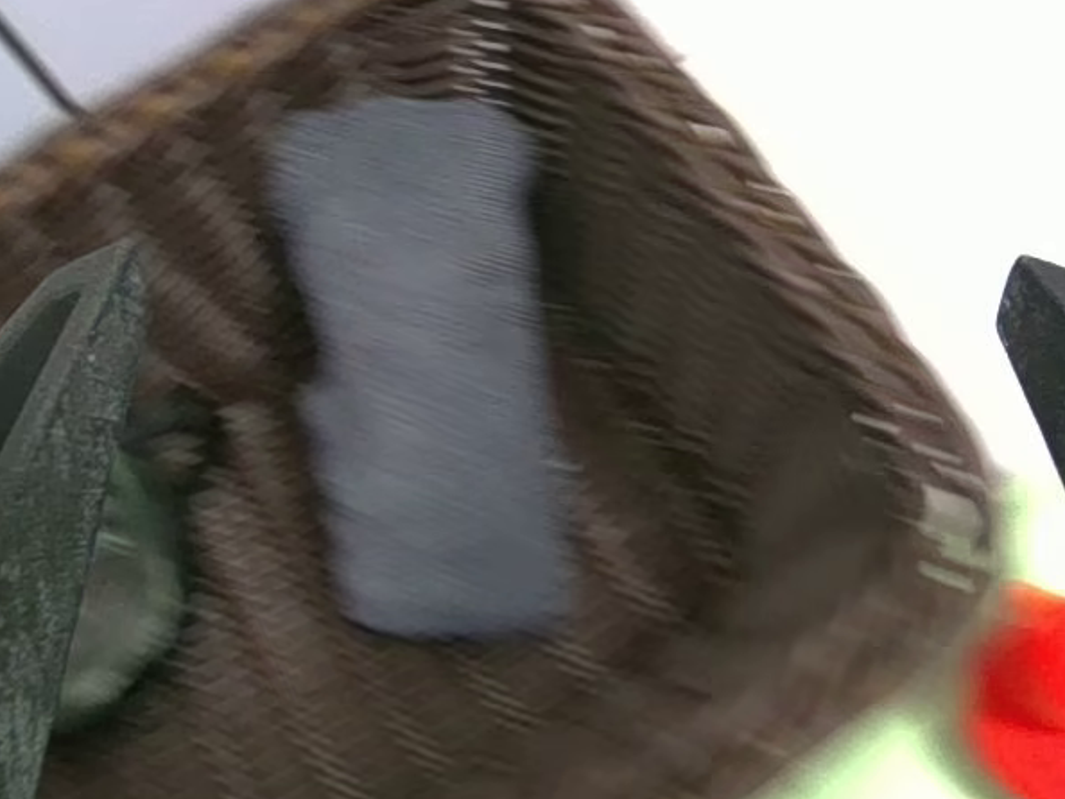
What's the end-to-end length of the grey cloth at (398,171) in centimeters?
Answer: 12.6 cm
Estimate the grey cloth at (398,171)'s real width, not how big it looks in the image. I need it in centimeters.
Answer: 5.4 cm
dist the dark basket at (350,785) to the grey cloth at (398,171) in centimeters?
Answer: 14.9 cm
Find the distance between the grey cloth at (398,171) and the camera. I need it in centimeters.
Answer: 27.0 cm
